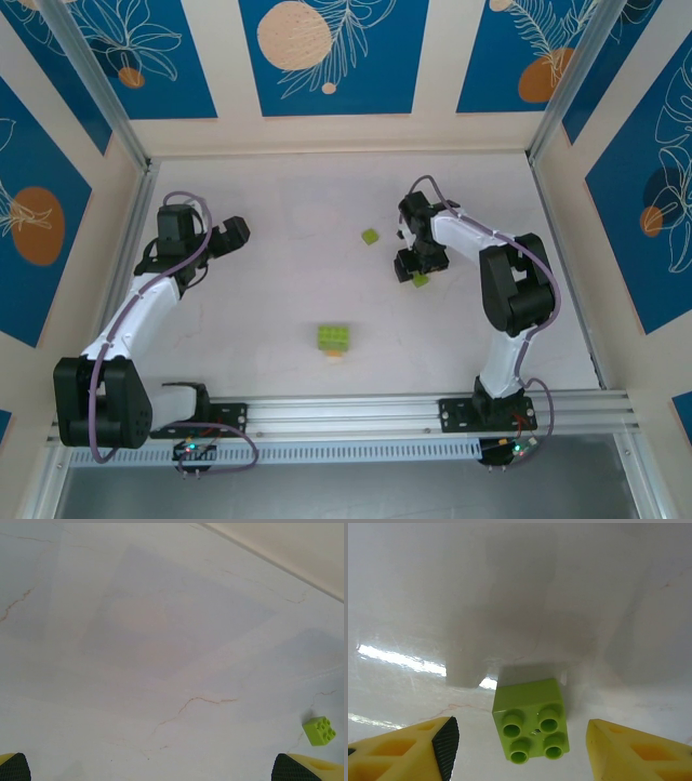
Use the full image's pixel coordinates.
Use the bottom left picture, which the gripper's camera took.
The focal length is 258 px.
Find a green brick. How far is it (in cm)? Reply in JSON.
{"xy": [320, 730], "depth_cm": 35.6}
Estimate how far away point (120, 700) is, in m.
0.262
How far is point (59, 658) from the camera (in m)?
0.249
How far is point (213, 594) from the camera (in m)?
0.377
